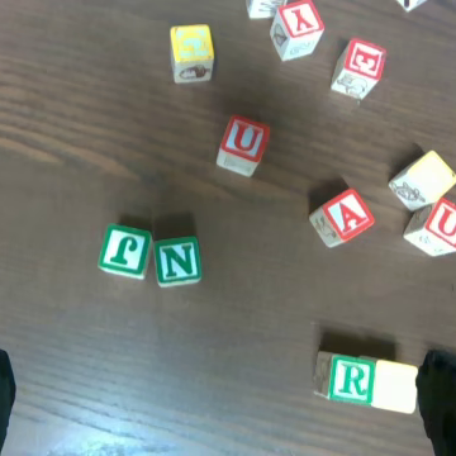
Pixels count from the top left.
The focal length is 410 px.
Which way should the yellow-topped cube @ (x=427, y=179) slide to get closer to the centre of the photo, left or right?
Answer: left
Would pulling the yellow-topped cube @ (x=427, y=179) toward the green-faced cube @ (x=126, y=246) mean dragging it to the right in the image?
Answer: no
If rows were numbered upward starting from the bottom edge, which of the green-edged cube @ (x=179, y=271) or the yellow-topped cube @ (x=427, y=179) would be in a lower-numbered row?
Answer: the green-edged cube
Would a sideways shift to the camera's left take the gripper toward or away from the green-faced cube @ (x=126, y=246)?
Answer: toward
